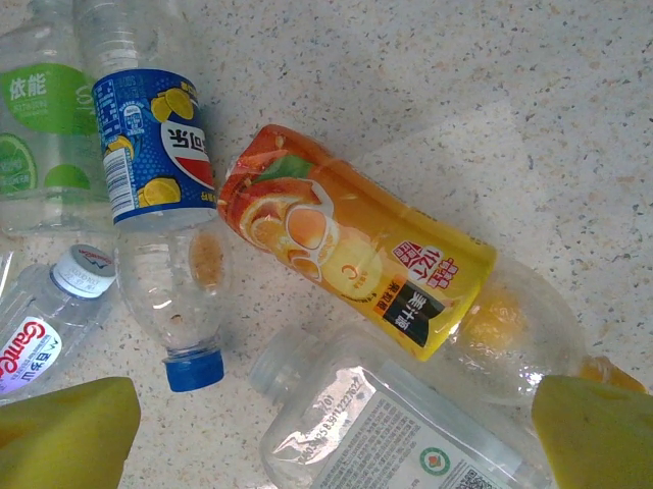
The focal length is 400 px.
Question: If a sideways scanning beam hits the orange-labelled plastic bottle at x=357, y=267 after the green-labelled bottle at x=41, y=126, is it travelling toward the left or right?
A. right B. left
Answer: A

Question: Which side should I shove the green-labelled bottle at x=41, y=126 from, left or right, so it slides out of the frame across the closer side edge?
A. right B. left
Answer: A

